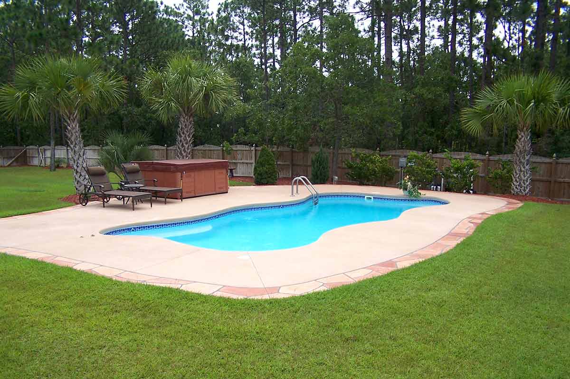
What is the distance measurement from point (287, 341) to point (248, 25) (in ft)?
96.0

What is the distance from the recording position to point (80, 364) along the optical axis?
10.0 ft

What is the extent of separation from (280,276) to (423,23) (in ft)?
66.0

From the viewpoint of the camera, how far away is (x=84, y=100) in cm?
1131

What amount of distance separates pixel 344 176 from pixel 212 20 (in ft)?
61.8

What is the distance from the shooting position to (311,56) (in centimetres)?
1559

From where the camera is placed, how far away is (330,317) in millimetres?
3840

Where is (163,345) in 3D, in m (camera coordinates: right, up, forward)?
(-0.94, -1.21, 3.31)

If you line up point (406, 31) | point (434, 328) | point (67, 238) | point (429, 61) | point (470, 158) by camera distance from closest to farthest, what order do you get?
point (434, 328) < point (67, 238) < point (470, 158) < point (429, 61) < point (406, 31)

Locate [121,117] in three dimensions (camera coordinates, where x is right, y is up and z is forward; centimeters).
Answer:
(-976, 428, 2548)

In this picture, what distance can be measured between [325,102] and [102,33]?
1376 cm

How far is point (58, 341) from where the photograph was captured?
11.0ft

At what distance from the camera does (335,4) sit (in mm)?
25781

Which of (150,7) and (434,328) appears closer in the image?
(434,328)

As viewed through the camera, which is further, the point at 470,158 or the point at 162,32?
the point at 162,32

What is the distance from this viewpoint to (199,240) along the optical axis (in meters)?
8.22

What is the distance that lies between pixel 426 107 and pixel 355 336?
18.9 metres

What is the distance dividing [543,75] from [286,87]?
8596 mm

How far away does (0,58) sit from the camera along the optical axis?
24562mm

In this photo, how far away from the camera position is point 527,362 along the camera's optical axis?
312 centimetres

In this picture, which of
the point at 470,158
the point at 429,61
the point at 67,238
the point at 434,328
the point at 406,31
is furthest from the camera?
the point at 406,31

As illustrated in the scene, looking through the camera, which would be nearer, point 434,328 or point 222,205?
point 434,328

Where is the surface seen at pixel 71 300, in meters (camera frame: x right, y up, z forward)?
(-2.07, -1.07, 4.14)
